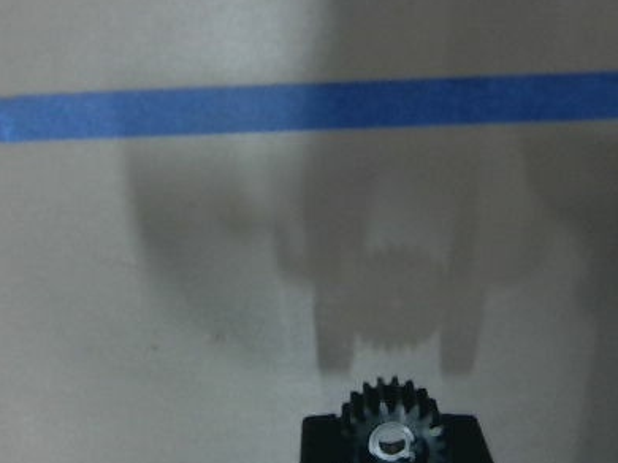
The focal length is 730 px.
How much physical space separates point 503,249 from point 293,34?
63 mm

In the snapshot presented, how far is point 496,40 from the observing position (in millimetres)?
139

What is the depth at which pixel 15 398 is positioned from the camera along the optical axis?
7.01 inches

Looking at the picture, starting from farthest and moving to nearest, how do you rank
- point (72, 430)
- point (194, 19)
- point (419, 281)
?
point (72, 430) → point (419, 281) → point (194, 19)

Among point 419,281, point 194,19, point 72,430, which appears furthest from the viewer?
point 72,430

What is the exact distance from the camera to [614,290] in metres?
0.160

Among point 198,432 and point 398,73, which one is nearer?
point 398,73

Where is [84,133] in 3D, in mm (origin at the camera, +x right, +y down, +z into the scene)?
(-46, -20, 150)

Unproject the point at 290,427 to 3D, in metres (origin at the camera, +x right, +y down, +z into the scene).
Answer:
(-0.004, 0.047, 0.179)

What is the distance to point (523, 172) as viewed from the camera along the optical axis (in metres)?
0.149

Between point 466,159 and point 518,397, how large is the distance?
61 mm

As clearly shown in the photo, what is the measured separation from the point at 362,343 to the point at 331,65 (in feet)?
0.209

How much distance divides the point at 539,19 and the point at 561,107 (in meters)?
0.018

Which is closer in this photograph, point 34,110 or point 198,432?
point 34,110

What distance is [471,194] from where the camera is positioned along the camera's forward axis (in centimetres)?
15.2

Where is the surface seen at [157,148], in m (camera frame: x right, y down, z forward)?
(-0.031, -0.017, 0.151)

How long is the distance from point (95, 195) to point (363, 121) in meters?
0.058

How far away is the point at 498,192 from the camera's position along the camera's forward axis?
0.152 metres

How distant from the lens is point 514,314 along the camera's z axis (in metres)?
0.163

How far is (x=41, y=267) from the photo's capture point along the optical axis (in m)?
0.163

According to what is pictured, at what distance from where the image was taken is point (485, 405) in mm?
174

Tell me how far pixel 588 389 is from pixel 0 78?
0.475 ft
